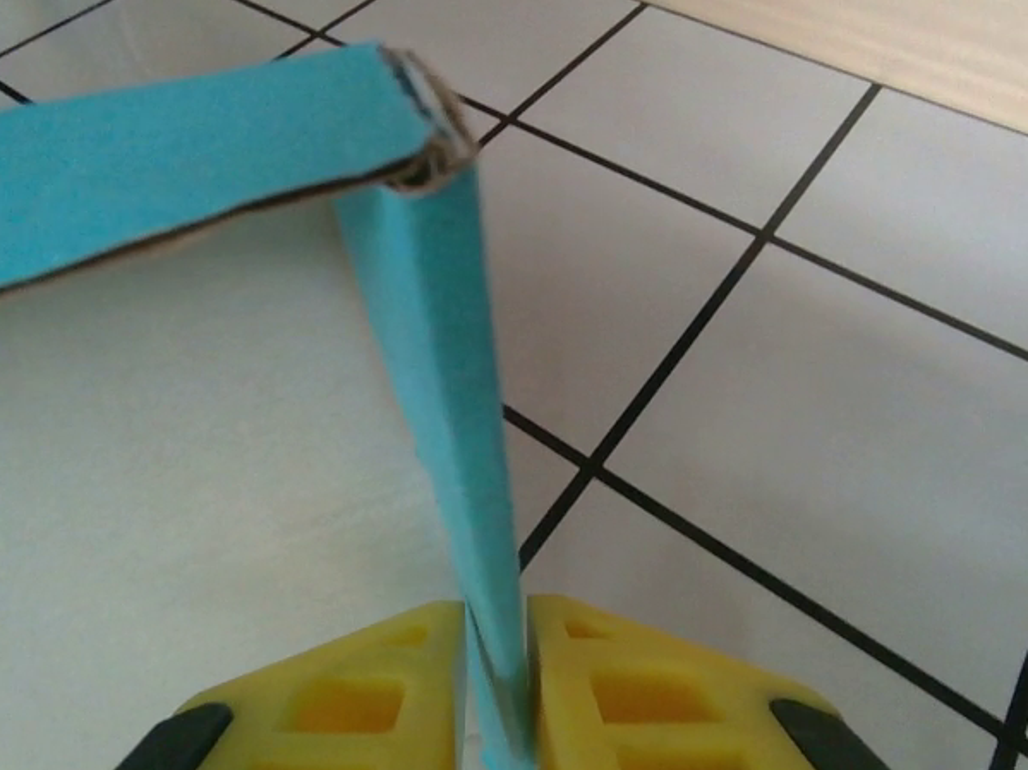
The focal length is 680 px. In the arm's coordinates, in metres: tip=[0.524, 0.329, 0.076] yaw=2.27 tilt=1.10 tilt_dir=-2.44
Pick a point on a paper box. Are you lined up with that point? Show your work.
Paper box: pixel (187, 489)
Where the gripper would land if it went straight down: (493, 634)
Error right in the image ≈ -0.075 m
Error up in the image ≈ 0.051 m
Image right, in the arm's axes = (cos(yaw), sin(yaw)) = (cos(2.27), sin(2.27)) = (-0.644, 0.765)
Image up, in the arm's axes = (-sin(yaw), cos(yaw)) = (-0.765, -0.644)
Move = error right × image right + error up × image up = -0.075 × (-0.644, 0.765) + 0.051 × (-0.765, -0.644) = (0.009, -0.090) m
Target = tip + move = (0.524, 0.329) + (0.009, -0.090) = (0.533, 0.239) m
Length of the move = √(0.009² + (-0.090)²) = 0.090 m
Lined up (within 0.02 m)? 0.090 ≥ 0.02, so no
